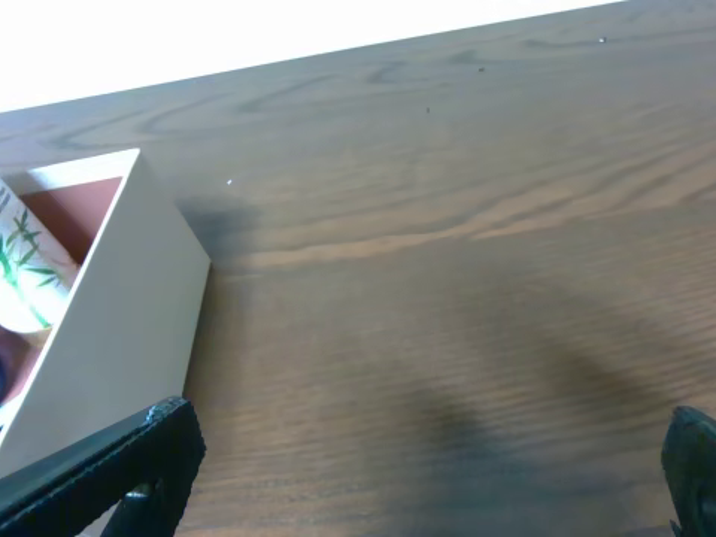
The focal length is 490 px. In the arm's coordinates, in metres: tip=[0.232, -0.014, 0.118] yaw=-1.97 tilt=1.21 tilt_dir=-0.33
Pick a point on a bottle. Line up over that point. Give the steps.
Bottle: at (17, 269)
Spot straight below the gripper: below the image
Gap right in the image ≈ -0.225 m
Gap up in the image ≈ 0.129 m
Image right, in the arm's axes = (cos(yaw), sin(yaw)) = (cos(-1.97), sin(-1.97)) = (-0.389, -0.921)
Image up, in the arm's axes = (-sin(yaw), cos(yaw)) = (0.921, -0.389)
Move = gap right × image right + gap up × image up = -0.225 × (-0.389, -0.921) + 0.129 × (0.921, -0.389) = (0.206, 0.157) m
Target = tip + move = (0.232, -0.014) + (0.206, 0.157) = (0.438, 0.143) m
Distance to move = √(0.206² + 0.157²) = 0.259 m
Lined up before the move (within 0.02 m)? 0.259 ≥ 0.02, so no
